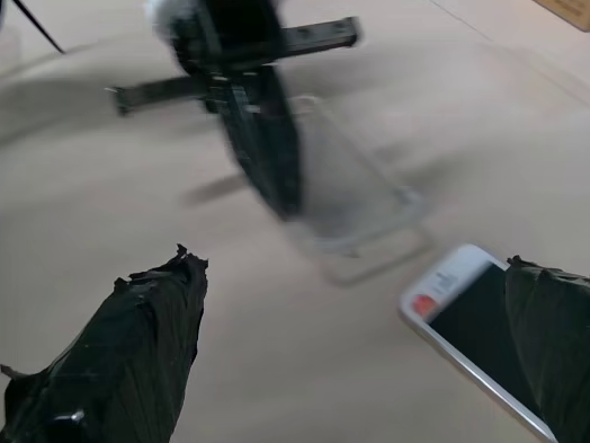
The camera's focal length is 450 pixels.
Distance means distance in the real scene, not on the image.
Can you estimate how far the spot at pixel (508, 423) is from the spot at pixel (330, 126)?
181 mm
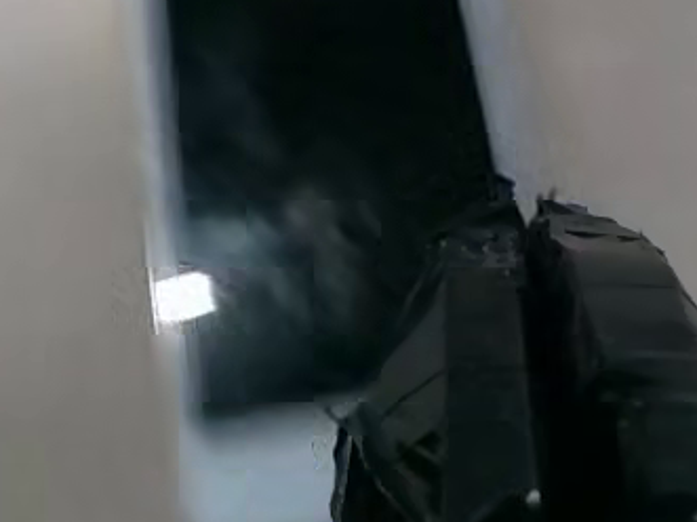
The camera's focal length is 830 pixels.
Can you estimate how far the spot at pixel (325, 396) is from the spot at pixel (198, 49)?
56 mm
